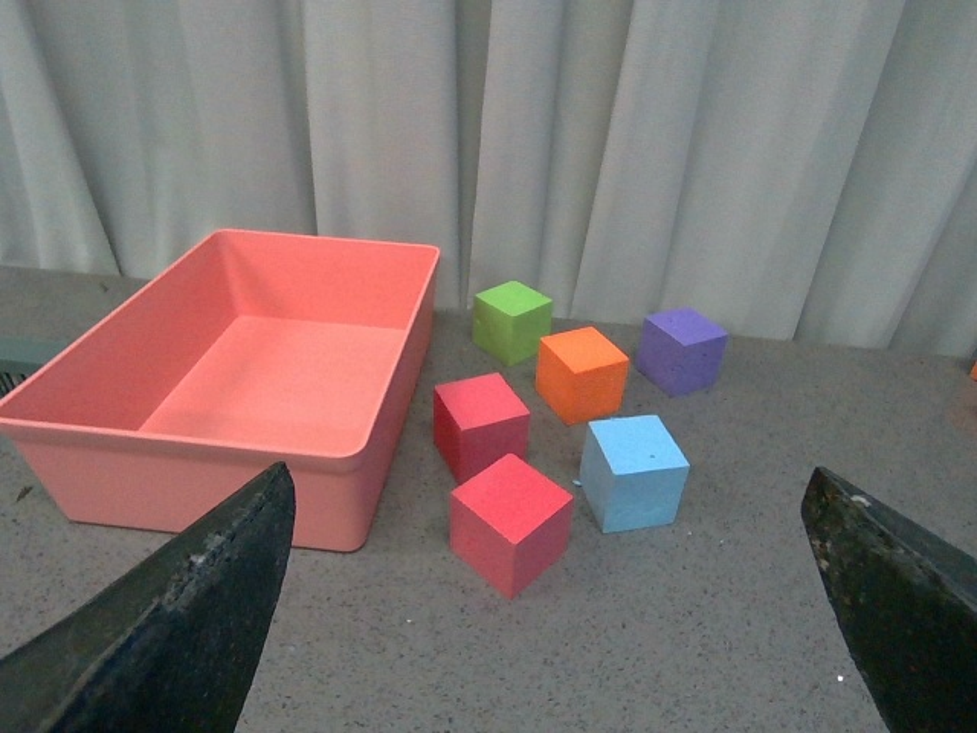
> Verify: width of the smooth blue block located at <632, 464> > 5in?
no
